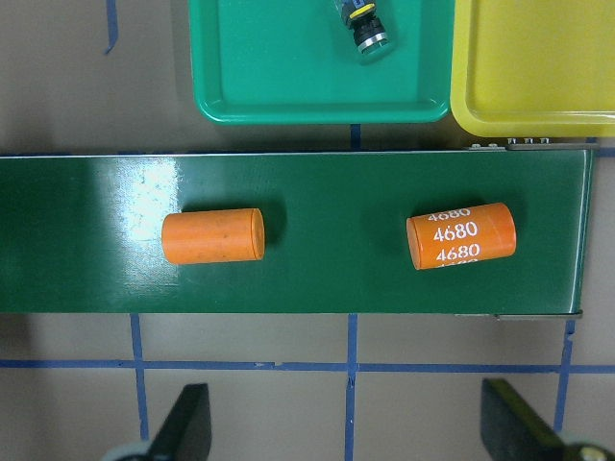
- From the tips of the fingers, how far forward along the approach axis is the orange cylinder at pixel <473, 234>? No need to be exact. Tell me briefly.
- Estimated 22 cm.
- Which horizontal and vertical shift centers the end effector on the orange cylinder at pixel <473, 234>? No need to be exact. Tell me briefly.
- About 13 cm right and 3 cm up.
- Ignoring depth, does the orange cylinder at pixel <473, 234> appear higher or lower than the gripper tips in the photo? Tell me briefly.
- In the photo, the orange cylinder at pixel <473, 234> appears higher than the gripper tips.
